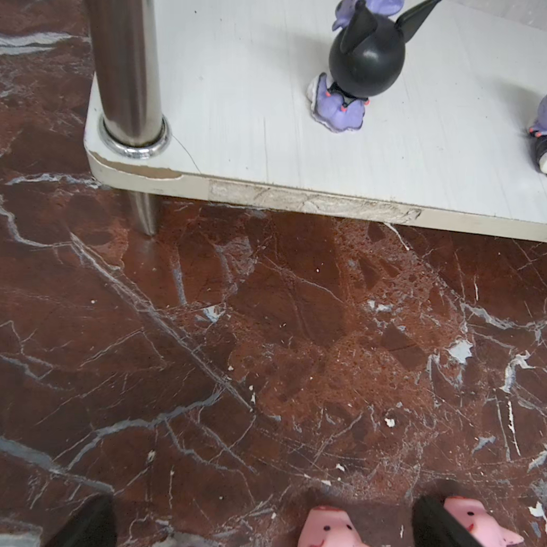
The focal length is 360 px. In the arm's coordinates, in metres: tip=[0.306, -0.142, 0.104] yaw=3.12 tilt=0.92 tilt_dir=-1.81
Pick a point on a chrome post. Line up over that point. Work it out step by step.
Chrome post: pixel (133, 128)
Where the gripper would land: (216, 502)
Offset right in the picture ≈ -0.053 m
Offset up in the picture ≈ 0.135 m
Picture right, in the arm's axes = (cos(yaw), sin(yaw)) = (cos(3.12), sin(3.12)) = (-1.000, 0.022)
Picture up, in the arm's axes = (-sin(yaw), cos(yaw)) = (-0.022, -1.000)
Move = offset right × picture right + offset up × picture up = -0.053 × (-1.000, 0.022) + 0.135 × (-0.022, -1.000) = (0.050, -0.136) m
Target = tip + move = (0.306, -0.142) + (0.050, -0.136) = (0.356, -0.278) m
Distance to move = √(0.050² + (-0.136)²) = 0.145 m
Lined up already (within 0.02 m)? 0.145 ≥ 0.02, so no
